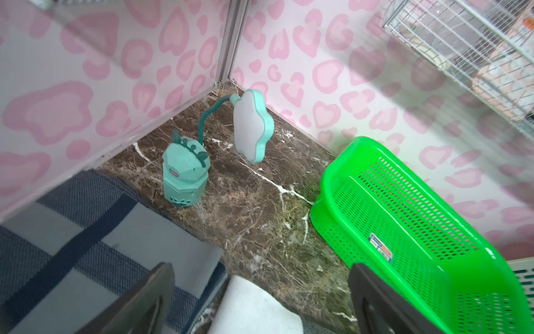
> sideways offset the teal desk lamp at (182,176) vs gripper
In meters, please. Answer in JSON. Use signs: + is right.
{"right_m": -0.098}
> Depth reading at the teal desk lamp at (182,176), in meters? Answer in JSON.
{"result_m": 0.232}
